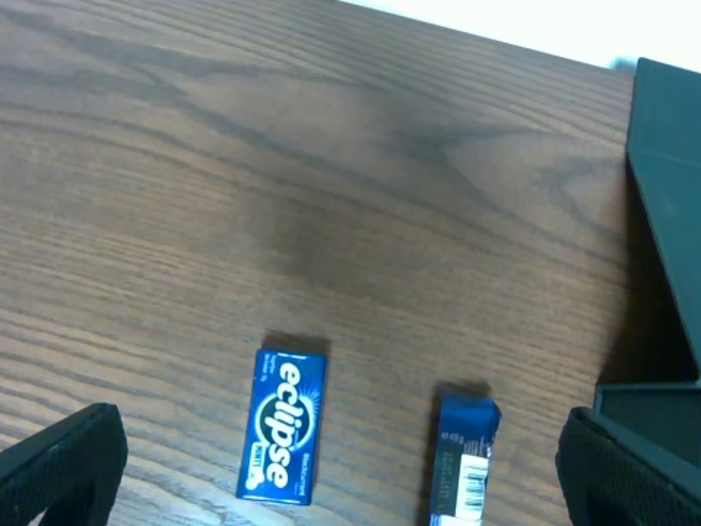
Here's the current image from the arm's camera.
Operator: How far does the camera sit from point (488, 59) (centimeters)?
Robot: 34.1
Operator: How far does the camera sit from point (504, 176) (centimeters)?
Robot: 31.8
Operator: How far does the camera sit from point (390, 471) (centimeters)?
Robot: 26.7
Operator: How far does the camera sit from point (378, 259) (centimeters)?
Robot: 29.8
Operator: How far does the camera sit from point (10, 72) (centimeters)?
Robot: 31.3
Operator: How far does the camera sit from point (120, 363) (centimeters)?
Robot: 27.2
